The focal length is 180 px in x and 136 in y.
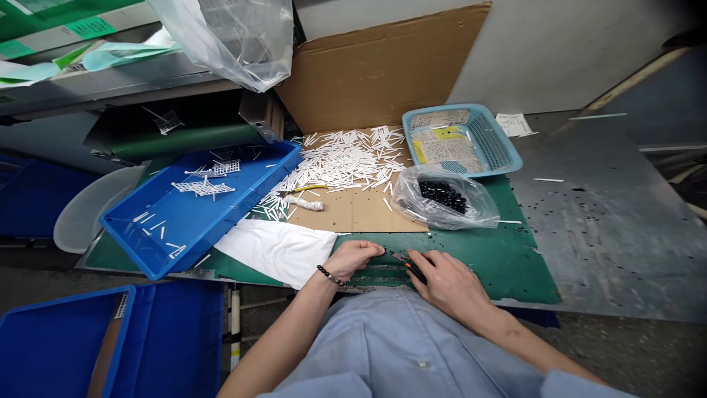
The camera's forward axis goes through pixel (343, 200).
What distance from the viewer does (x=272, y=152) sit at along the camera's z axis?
602 millimetres

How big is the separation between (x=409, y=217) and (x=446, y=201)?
0.301ft

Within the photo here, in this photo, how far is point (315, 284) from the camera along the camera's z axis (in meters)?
0.284

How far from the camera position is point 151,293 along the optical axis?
0.482m

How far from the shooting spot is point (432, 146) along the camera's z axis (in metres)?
0.496

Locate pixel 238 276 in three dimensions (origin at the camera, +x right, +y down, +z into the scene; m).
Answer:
(-0.264, 0.255, 0.443)

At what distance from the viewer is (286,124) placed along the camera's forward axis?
62.7cm

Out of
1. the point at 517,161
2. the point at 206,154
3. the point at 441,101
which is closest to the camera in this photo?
the point at 517,161

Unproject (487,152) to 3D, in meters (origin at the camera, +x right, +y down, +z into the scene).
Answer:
(0.373, -0.162, 0.454)

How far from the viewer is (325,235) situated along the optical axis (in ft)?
1.387

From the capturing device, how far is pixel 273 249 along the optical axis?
0.445 meters

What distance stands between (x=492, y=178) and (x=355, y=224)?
374 millimetres

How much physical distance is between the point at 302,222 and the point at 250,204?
188 millimetres

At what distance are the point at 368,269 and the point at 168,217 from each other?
665 mm

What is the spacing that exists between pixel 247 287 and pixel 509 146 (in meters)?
1.804

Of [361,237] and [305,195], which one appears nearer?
[361,237]

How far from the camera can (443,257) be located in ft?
0.969

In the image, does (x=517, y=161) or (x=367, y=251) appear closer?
(x=367, y=251)

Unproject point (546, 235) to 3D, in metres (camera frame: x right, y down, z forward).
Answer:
(0.432, 0.100, 0.372)

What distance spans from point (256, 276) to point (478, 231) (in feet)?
1.756

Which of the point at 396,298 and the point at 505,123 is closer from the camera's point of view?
the point at 396,298

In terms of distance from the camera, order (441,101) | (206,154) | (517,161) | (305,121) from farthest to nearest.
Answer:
(206,154) > (305,121) > (441,101) > (517,161)

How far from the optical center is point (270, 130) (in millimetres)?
430
